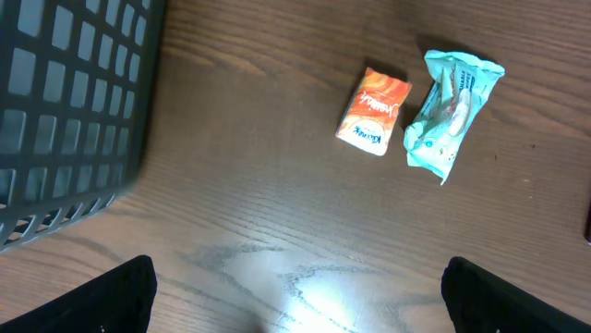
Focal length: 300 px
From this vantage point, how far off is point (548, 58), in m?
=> Approximately 0.300 metres
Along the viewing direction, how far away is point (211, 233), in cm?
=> Approximately 33.9 centimetres
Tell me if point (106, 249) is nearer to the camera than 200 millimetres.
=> No
